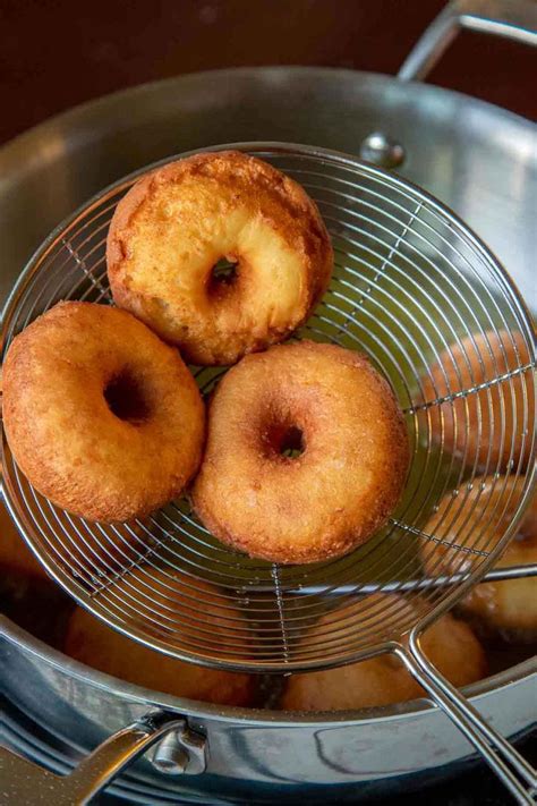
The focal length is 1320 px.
0.33 metres — is the doughnut seen at <211, 235> closer than that to the camera? Reply YES or NO.
=> NO
Next, the distance between the doughnut seen at <211, 235> and the doughnut hole seen at <128, 398>. Give it in metres.
=> 0.069 metres
Depth to the doughnut hole seen at <128, 398>, please. Give it in metres.
=> 0.502 metres
What's the z-distance of pixel <238, 401> from the camera (metres)?
=> 0.502 metres
In the actual world, pixel <238, 401> is how far from pixel <240, 523> (metres)?
=> 0.047 metres
Estimate how far from the lens pixel <240, 523> is. Give it in metres.
=> 0.488 metres
